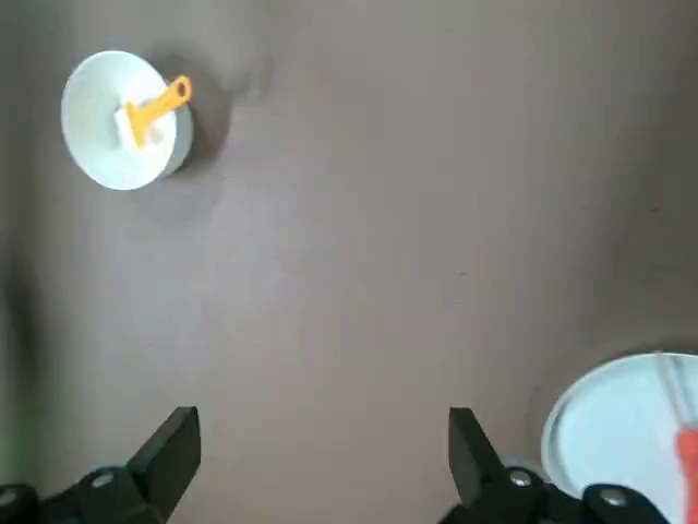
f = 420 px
Measured only along the gripper's pointing direction, how far away from the fingertips is the yellow handle, in millimetres? Roughly is fine.
208
Give me the side offset to the yellow handle, measured from the fingertips. Use millimetres. Roughly is fine. Positive means right.
-133
